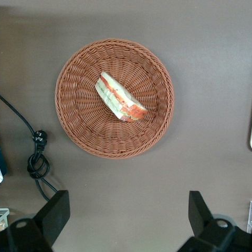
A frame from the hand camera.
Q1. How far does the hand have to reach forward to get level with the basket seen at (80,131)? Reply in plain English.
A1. Along the tool axis, the basket seen at (80,131) sits beyond the tool tip by 374 millimetres.

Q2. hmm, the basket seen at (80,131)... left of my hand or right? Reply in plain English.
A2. Horizontally, the basket seen at (80,131) is offset from the gripper to the left.

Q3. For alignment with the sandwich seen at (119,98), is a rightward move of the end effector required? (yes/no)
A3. No

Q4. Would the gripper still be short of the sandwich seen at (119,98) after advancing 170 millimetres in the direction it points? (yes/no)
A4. Yes

